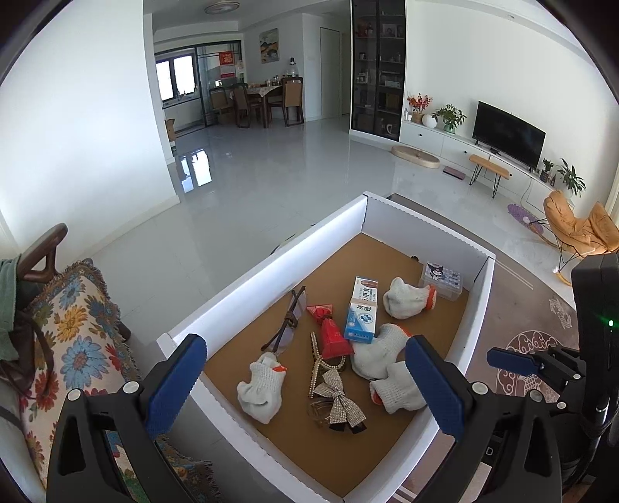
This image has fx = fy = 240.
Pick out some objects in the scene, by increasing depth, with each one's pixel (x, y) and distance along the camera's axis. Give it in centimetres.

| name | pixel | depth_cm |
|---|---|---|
| silver bow hair clip | [344, 411] | 23.1 |
| white knitted glove | [399, 390] | 24.9 |
| white knitted glove | [260, 399] | 25.0 |
| white knitted glove | [370, 361] | 29.5 |
| blue white medicine box | [360, 326] | 30.4 |
| red tube | [334, 344] | 30.5 |
| white knitted glove | [403, 300] | 34.6 |
| black eyeglasses | [296, 308] | 37.6 |
| clear plastic case | [447, 283] | 38.2 |
| white cardboard box | [410, 233] | 44.4 |
| tan leather chair | [292, 87] | 323.3 |
| tan leather chair | [242, 103] | 349.0 |

